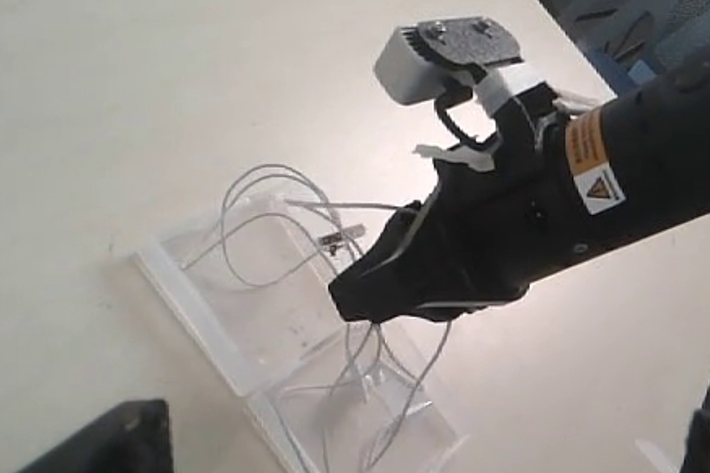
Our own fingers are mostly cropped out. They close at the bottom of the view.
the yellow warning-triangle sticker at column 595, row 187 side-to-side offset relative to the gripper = right 0.060 m
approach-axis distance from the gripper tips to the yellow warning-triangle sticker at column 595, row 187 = 0.189 m
